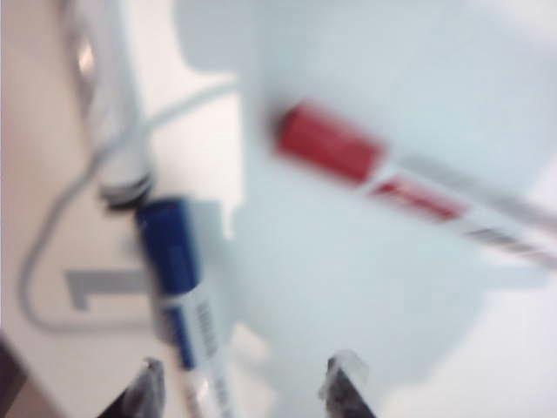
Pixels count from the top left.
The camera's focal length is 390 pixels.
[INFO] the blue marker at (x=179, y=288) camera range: 0.14 m
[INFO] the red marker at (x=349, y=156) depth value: 0.12 m
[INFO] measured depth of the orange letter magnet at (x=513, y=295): no orange letter magnet visible
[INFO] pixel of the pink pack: pink pack not found
